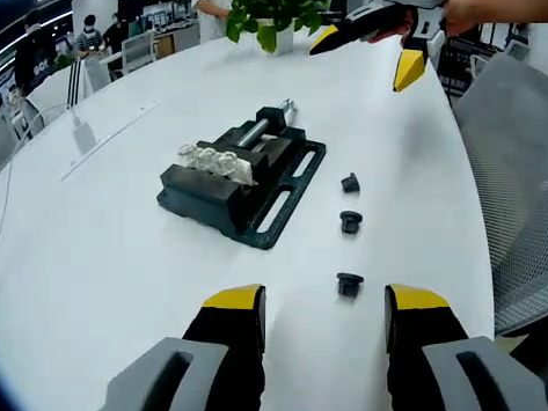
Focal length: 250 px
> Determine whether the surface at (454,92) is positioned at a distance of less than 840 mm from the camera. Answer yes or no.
no
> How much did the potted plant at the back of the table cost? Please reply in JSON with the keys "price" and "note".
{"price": null, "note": "The photo doesn't show what the plant cost, so I can't tell."}
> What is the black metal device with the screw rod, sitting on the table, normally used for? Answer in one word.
Clamping
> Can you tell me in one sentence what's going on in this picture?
A gripper with yellow-tipped fingers is over a white table holding a black vise and three small black pieces, with another gripper, a leafy green plant and some people in the background.
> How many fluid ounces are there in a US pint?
16 US fluid ounces
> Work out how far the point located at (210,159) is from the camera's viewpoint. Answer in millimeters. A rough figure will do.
197 mm
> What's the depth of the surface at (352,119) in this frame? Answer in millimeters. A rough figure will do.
329 mm
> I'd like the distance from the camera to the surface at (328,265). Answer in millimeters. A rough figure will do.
175 mm
